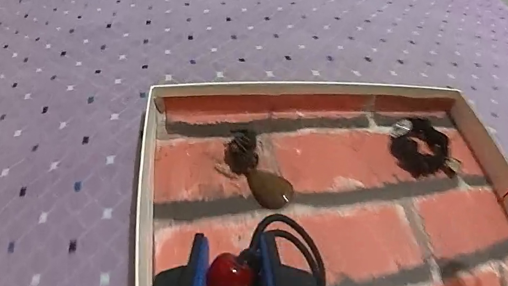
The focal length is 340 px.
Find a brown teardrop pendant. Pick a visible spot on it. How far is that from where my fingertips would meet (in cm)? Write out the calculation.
Where the fingertips would meet: at (230, 242), depth ≈ 13.1 cm
Brown teardrop pendant: at (269, 187), depth ≈ 25.0 cm
Forward = object depth - fingertip depth = 25.0 - 13.1 = 11.9 cm
Right of the fingertips ≈ 2.8 cm
Down from the fingertips ≈ -0.9 cm
Straight-line distance = sqrt(forward^2 + right^2 + down^2) = sqrt(11.9^2 + 2.8^2 + (-0.9)^2) = 12.3 cm
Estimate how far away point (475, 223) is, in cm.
24.5
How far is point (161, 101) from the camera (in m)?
0.29
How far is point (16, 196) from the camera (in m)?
0.24
